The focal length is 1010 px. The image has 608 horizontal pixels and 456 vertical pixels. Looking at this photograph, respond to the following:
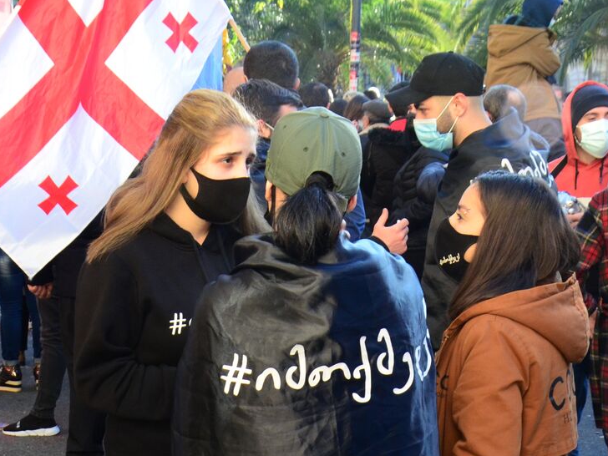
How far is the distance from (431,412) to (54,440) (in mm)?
4411

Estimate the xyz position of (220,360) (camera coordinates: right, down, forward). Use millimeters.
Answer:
(-173, 273, 2082)

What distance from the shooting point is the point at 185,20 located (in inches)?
186

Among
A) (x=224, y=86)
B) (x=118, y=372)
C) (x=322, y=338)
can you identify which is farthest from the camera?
(x=224, y=86)

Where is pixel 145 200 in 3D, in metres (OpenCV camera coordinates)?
(-0.42, -0.07, 2.70)

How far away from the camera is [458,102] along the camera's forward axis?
438 centimetres

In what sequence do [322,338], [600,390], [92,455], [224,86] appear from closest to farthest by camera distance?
[322,338]
[600,390]
[92,455]
[224,86]

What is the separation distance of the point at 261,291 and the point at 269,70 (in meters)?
3.81

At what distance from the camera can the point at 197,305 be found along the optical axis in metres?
2.14

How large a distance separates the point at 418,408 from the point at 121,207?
1022 millimetres

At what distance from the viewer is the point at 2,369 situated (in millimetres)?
7349

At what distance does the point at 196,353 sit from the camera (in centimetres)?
213

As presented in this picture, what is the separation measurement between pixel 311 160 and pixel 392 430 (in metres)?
0.91

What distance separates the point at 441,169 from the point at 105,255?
2.41 metres

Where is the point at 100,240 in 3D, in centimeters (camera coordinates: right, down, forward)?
(-53, 3, 266)

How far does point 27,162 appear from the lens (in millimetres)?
4415

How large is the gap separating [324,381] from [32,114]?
112 inches

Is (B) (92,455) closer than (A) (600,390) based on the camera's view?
No

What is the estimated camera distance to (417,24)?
27980mm

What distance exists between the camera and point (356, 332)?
2097mm

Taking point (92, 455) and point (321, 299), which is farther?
point (92, 455)

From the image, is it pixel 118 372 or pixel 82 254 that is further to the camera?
pixel 82 254

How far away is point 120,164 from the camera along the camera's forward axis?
4550 millimetres
